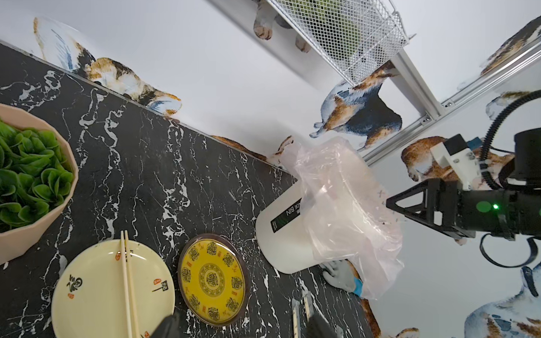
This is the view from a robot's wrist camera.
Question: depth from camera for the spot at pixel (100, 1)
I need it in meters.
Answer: I'd estimate 0.429 m.

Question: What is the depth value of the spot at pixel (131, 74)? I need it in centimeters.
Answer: 52.7 cm from the camera.

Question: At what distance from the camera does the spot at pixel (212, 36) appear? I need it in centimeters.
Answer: Depth: 52.4 cm.

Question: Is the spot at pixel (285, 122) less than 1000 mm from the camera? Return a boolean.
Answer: True

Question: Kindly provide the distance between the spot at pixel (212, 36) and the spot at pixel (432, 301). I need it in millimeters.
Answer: The distance is about 824 mm.

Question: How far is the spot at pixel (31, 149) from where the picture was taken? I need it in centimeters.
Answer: It's roughly 22.6 cm from the lens.

